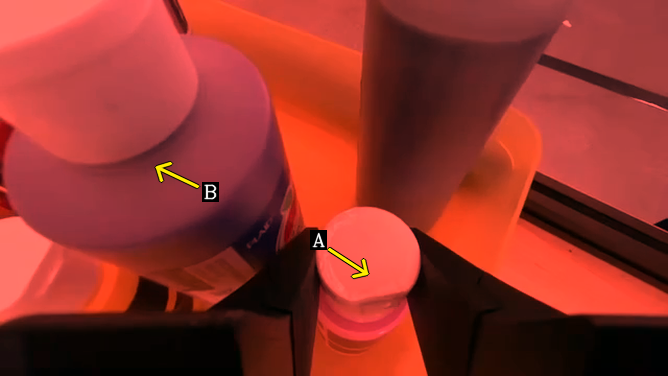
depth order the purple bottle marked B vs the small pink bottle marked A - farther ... the small pink bottle
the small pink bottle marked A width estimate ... 2 cm
